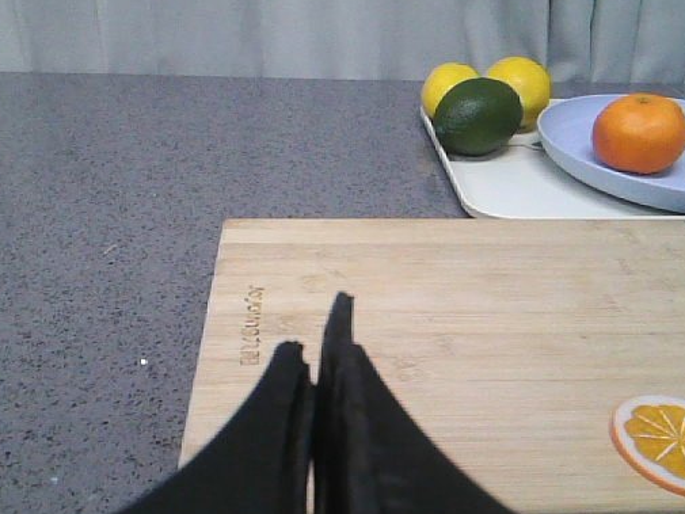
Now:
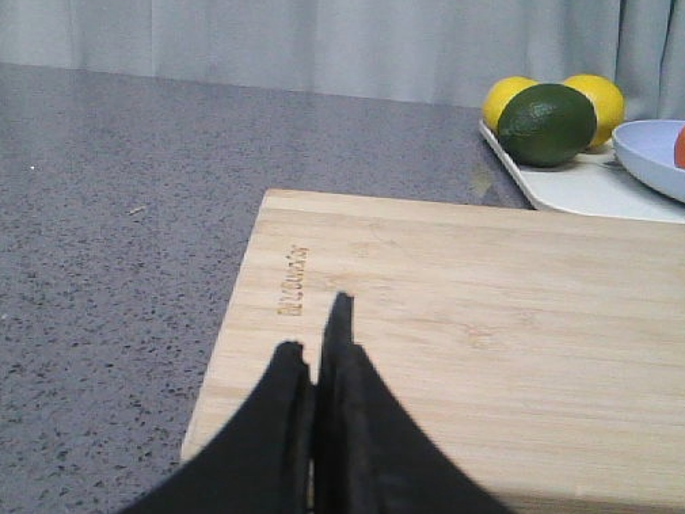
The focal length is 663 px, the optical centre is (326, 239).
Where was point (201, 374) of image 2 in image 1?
[181, 424]
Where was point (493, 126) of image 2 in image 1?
[430, 116]
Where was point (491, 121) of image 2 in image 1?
[429, 110]
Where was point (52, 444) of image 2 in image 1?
[68, 503]
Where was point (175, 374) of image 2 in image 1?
[160, 426]
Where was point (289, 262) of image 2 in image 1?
[247, 305]
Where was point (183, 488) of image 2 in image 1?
on the gripper
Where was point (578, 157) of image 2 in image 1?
[509, 140]
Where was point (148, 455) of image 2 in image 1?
hidden
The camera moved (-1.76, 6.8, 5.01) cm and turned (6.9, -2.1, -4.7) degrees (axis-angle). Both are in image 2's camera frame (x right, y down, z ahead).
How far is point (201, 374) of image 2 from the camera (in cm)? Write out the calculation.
Same point in image 1: (181, 424)
Lens distortion: small
With the camera's turn undone = (181, 424) rotated by (-6.9, 2.1, 4.7) degrees = (182, 499)
Shift in y = 499 - 374 = 125 px
Pixels from centre = 499 - 239 = 260 px
Depth = (focal length × move down - pixels from centre × move ahead) / shift = (663 × 6.8 - 260 × 5.01) / 125 = (4508.4 - 1302.6) / 125 = 3205.8 / 125 = 25.6 cm
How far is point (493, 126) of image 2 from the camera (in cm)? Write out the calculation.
Same point in image 1: (430, 116)
Lens distortion: small
With the camera's turn undone = (430, 116) rotated by (-6.9, 2.1, 4.7) degrees = (460, 206)
Shift in y = 206 - 126 = 80 px
Pixels from centre = 206 - 239 = -33 px
Depth = (focal length × move down - pixels from centre × move ahead) / shift = (663 × 6.8 - (-33) × 5.01) / 80 = (4508.4 - (-165.33)) / 80 = 4673.73 / 80 = 58.4 cm
